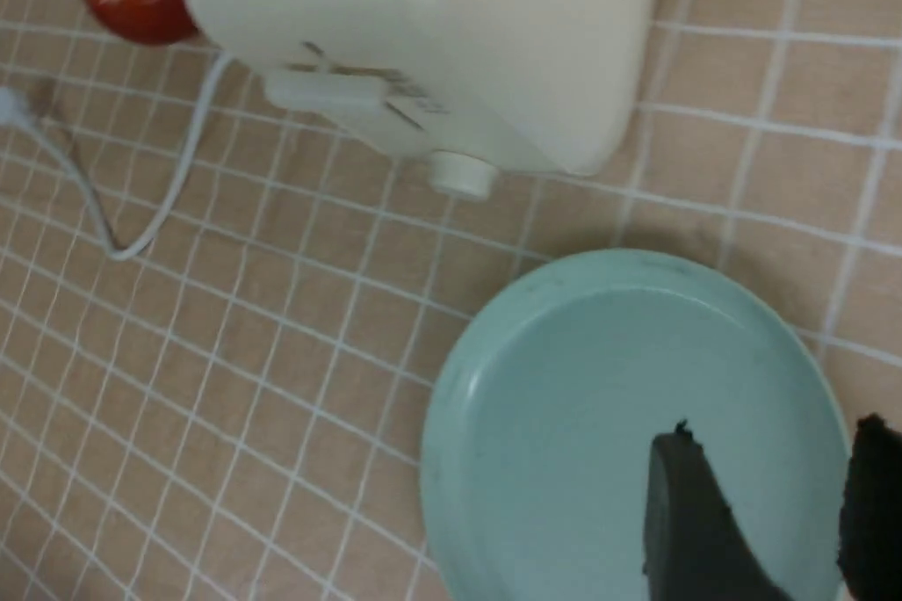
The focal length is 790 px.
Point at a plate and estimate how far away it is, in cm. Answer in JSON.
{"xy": [625, 344], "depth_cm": 35.1}
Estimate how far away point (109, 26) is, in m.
0.529
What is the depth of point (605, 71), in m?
0.328
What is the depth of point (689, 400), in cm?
33.1
